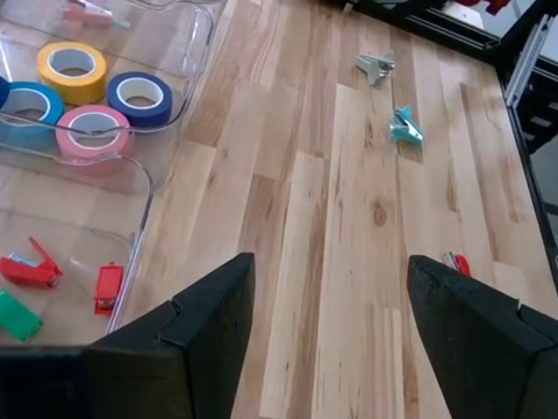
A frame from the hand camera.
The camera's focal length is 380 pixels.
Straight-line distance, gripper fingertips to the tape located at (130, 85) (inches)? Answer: 14.3 in
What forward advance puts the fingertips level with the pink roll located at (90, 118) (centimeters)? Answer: 26.4 cm
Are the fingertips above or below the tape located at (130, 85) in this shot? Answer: Below
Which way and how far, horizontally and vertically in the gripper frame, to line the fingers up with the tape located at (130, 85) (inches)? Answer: 7.3 in left, then 1.8 in up
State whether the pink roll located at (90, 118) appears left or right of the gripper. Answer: Left
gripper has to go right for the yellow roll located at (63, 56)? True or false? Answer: False
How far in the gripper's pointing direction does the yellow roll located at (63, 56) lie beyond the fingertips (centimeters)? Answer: 30.9 cm
